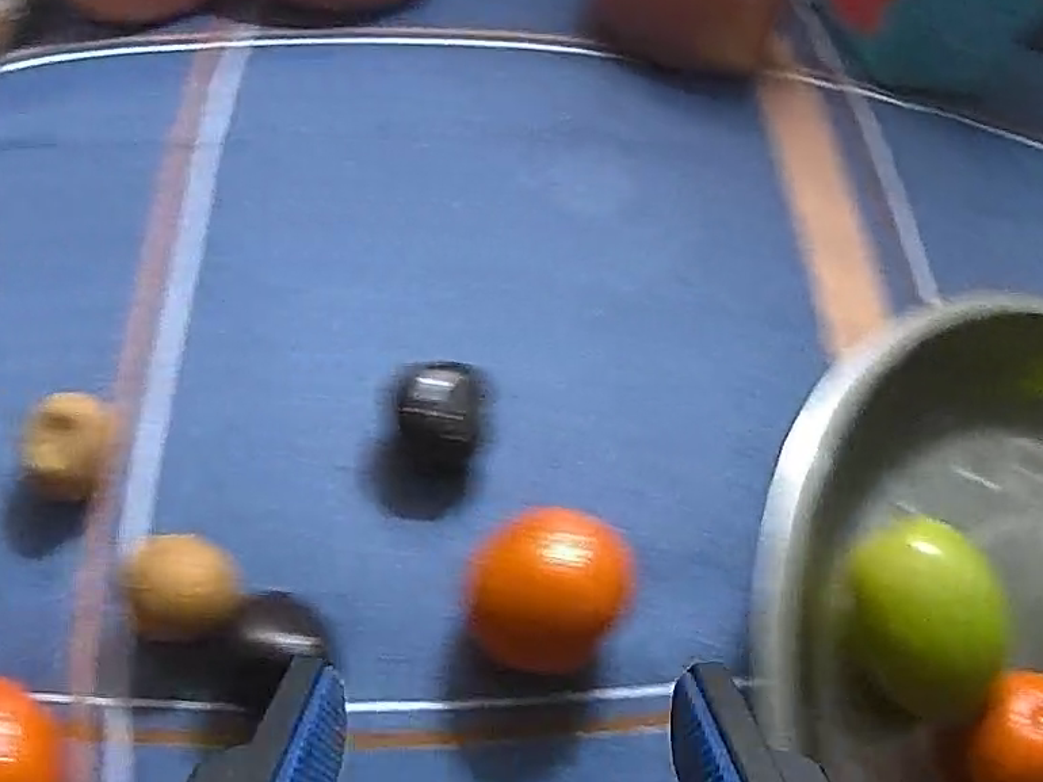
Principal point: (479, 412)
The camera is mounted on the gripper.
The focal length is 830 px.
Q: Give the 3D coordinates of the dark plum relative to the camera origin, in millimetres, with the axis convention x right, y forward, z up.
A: -46, 169, -36
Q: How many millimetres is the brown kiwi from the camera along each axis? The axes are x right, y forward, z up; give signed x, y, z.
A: -68, 167, -26
